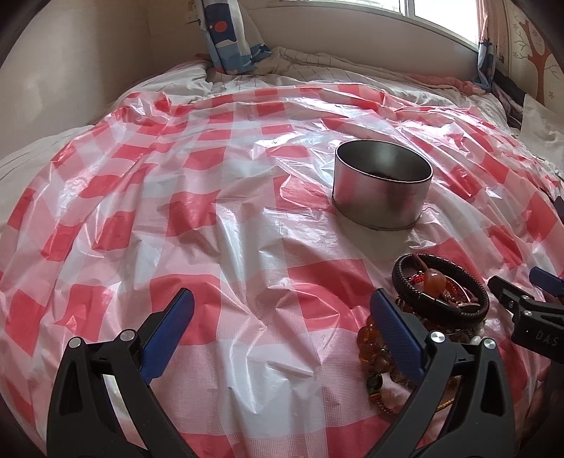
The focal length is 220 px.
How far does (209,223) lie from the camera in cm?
18.3

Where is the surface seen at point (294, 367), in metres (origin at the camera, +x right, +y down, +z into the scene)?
(0.007, 0.068, 0.092)

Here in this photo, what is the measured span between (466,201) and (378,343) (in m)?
0.211

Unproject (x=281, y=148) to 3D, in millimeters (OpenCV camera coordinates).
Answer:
(2, -113, 290)

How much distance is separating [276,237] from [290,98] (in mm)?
420

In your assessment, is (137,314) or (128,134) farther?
(128,134)

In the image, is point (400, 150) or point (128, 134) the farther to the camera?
point (128, 134)

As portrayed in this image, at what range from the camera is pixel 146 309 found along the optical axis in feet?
0.415

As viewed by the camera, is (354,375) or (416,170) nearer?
(354,375)

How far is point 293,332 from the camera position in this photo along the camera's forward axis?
11.2cm

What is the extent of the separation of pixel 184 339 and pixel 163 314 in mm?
43

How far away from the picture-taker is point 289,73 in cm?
77.3

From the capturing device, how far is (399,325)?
0.247ft

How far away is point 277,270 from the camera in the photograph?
15.0 centimetres

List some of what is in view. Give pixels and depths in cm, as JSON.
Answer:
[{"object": "checked sheet", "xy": [176, 211], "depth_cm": 19.6}, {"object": "round metal tin", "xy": [382, 183], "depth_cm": 15.1}]

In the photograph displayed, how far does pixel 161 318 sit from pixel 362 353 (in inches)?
4.05

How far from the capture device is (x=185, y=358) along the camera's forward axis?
10.4 cm

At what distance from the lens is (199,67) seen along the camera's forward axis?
621 mm
